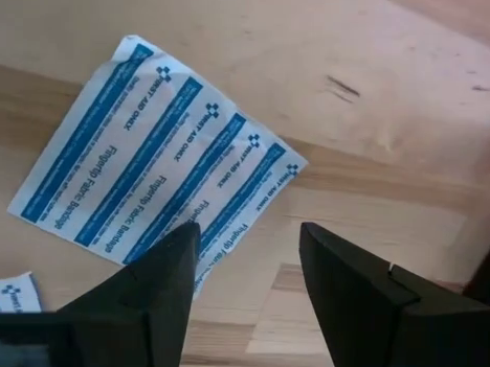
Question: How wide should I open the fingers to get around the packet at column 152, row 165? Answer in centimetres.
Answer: 6.3 cm.

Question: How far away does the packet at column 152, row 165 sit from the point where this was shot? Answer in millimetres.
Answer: 95 mm.

